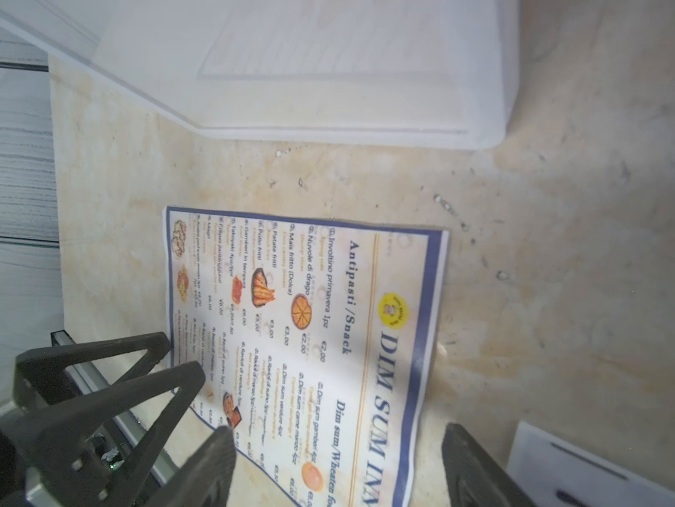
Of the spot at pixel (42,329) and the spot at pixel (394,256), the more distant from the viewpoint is the spot at pixel (42,329).
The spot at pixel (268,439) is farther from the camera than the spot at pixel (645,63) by 9.2 centimeters.
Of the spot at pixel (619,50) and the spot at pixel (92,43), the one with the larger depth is the spot at pixel (92,43).
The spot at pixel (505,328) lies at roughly 8.8 centimeters from the camera.
